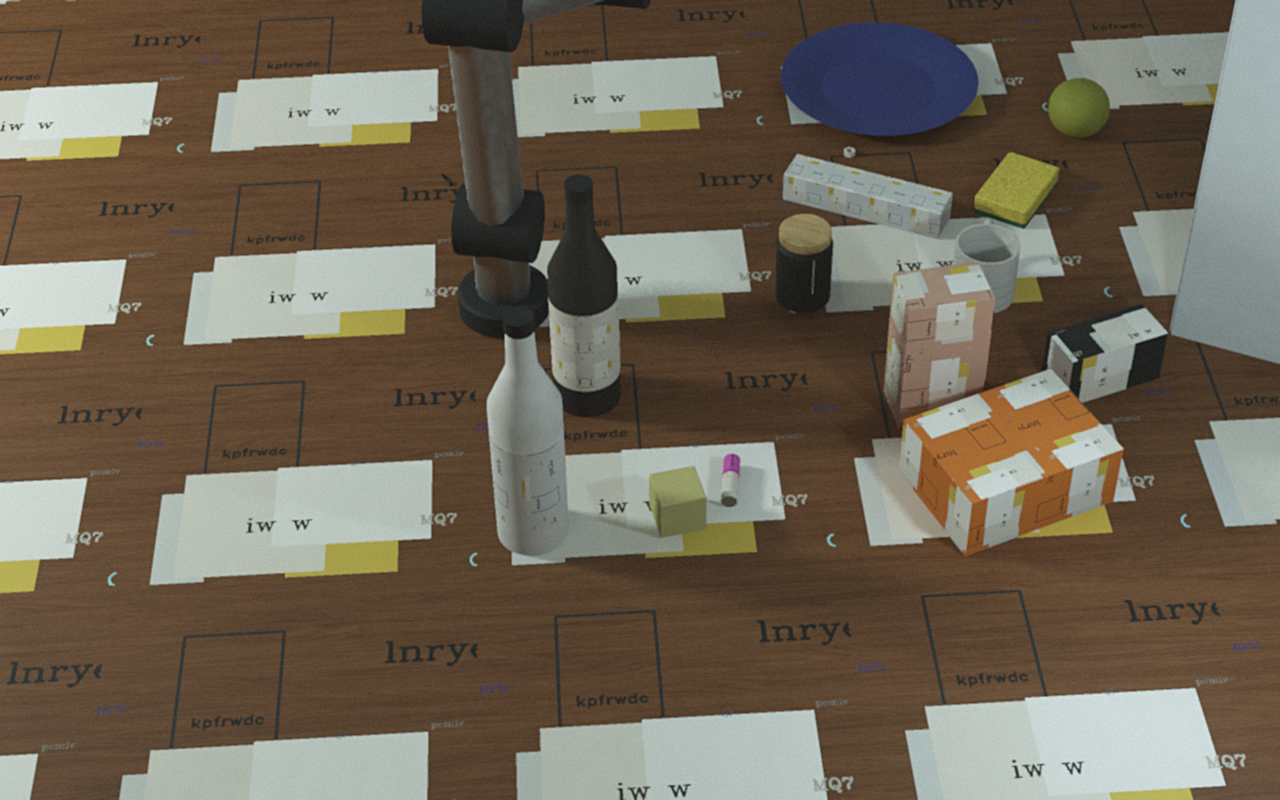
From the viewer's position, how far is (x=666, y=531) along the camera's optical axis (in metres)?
2.299

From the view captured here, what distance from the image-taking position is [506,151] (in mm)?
2376

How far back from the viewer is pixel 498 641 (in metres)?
2.204

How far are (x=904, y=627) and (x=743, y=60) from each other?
1.025m

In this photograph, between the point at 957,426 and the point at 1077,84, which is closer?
the point at 957,426

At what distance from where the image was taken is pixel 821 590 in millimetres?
2247

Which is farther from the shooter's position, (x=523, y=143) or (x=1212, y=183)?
(x=523, y=143)

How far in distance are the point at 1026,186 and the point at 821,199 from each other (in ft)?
0.835

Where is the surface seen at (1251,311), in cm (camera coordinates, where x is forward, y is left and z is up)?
(246.1, -69.3, 10.0)

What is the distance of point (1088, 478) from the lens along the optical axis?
7.500 feet

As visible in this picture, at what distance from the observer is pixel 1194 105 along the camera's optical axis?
2.861m

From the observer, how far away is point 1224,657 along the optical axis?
217.4cm

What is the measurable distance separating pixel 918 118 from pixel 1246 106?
610mm

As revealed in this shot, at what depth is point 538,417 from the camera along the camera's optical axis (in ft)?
7.092

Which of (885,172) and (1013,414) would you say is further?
(885,172)

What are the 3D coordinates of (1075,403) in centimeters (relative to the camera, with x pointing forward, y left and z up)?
(233.0, -46.7, -0.4)

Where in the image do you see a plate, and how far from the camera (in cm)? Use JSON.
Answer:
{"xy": [879, 78], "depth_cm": 291.0}

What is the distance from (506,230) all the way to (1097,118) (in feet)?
2.686
